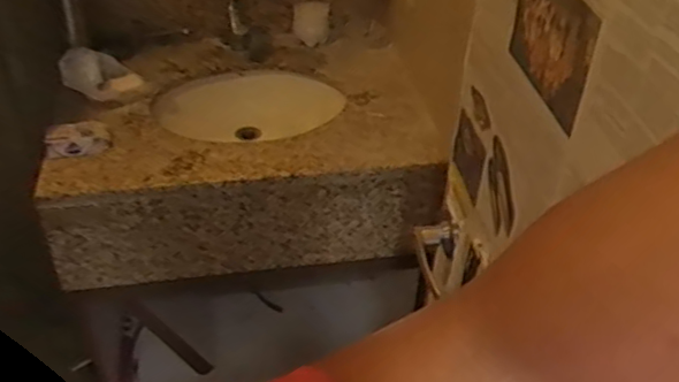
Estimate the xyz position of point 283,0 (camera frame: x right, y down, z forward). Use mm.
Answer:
(-129, -439, 1603)

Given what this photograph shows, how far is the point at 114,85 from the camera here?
1.35 m

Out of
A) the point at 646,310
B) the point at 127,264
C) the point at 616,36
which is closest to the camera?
the point at 646,310

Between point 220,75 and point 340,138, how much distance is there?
1.145 feet

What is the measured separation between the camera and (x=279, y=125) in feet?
5.31

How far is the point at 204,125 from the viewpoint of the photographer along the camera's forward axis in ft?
4.91

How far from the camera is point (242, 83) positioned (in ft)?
5.09

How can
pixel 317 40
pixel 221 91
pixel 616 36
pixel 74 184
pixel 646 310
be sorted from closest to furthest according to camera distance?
pixel 646 310 → pixel 616 36 → pixel 74 184 → pixel 221 91 → pixel 317 40

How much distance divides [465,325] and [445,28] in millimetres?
1313

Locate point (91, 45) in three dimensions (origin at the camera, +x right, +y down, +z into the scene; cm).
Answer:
(-50.3, -29.5, 141.0)

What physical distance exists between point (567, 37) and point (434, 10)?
92.3 cm

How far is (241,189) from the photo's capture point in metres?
1.27

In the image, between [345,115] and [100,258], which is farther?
[345,115]

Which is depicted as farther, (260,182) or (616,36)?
(260,182)

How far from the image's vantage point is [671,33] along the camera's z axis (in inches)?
18.94

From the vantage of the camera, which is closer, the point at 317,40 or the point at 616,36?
the point at 616,36

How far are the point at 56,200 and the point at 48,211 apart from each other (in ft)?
0.10

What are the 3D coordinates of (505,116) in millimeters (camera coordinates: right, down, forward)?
(194, -87, 811)

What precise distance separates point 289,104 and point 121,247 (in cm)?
51.5

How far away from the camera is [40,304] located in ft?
5.48

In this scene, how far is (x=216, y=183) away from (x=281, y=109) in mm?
391

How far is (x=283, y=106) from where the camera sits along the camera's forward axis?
1.59 m

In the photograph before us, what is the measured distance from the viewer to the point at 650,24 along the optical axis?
49.5cm
